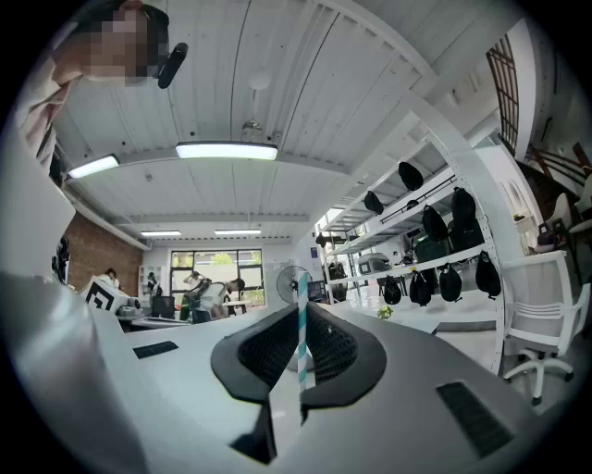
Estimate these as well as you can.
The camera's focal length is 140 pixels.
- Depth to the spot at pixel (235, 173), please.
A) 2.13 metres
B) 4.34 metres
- A
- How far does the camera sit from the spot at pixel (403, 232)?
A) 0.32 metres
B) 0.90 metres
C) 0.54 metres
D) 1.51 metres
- D
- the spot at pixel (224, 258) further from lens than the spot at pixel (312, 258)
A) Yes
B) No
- B
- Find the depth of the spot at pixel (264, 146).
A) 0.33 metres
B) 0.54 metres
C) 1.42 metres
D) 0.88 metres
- C
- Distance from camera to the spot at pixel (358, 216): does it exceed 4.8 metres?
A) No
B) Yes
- A
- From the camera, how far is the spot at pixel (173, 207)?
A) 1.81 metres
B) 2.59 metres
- B
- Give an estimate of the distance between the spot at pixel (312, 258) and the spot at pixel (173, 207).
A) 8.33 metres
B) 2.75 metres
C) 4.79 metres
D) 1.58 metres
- C
